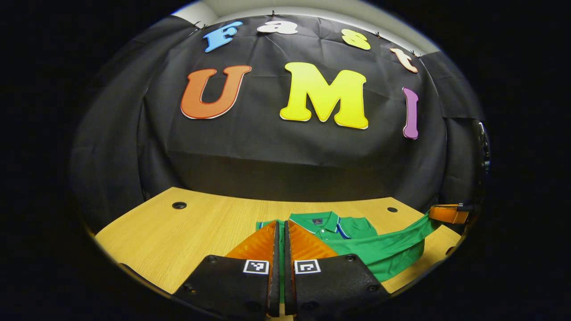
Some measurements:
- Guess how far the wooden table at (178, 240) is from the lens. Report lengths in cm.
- 20.8cm
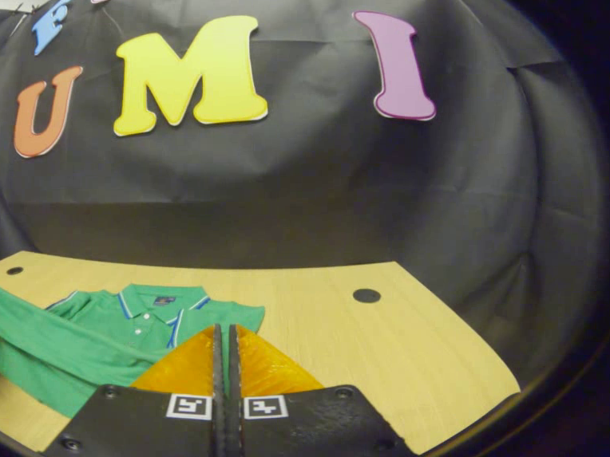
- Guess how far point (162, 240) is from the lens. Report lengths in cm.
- 49.5cm
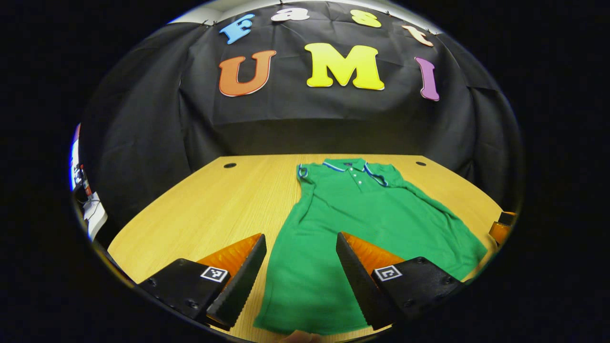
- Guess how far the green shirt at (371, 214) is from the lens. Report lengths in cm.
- 26.4cm
